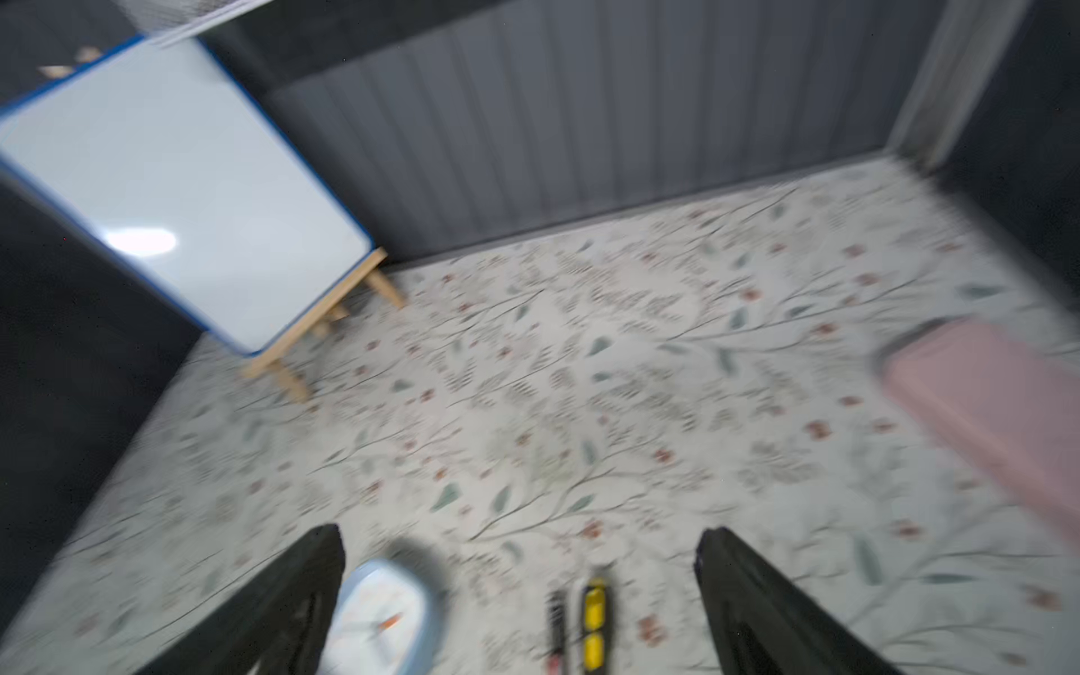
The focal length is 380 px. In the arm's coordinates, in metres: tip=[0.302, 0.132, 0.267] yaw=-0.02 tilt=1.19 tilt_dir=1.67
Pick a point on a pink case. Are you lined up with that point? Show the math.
Pink case: pixel (969, 395)
Spot straight below the gripper: (625, 637)
Error right in the picture ≈ 0.284 m
Error up in the picture ≈ 0.134 m
Picture right, in the arm's axes = (cos(yaw), sin(yaw)) = (cos(-0.02), sin(-0.02)) = (1.000, -0.020)
Picture up, in the arm's axes = (-sin(yaw), cos(yaw)) = (0.020, 1.000)
Move = error right * picture right + error up * picture up = 0.284 * (1.000, -0.020) + 0.134 * (0.020, 1.000) = (0.287, 0.128) m
New position = tip + move = (0.302, 0.132) + (0.287, 0.128) = (0.589, 0.260) m
Distance to move = sqrt(0.287^2 + 0.128^2) = 0.314 m
Lined up (within 0.02 m)? 0.314 >= 0.02, so no
